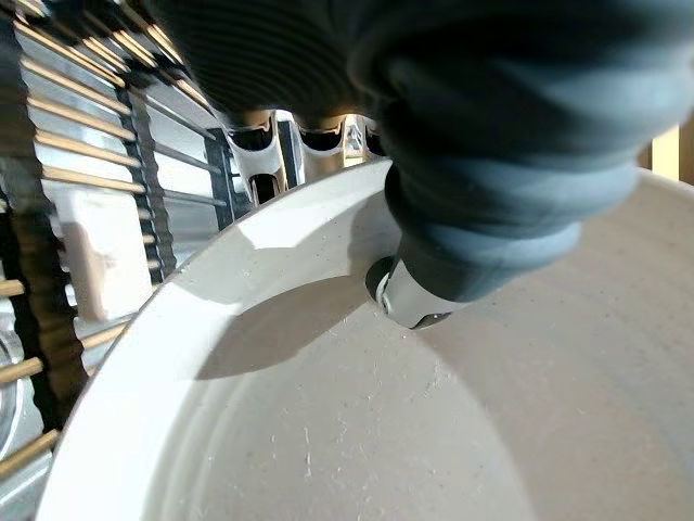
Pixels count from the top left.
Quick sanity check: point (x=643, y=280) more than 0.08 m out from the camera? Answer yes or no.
Yes.
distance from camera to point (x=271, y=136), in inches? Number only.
4.9
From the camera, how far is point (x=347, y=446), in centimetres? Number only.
10.9
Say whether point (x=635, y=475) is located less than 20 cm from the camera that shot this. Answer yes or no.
Yes.
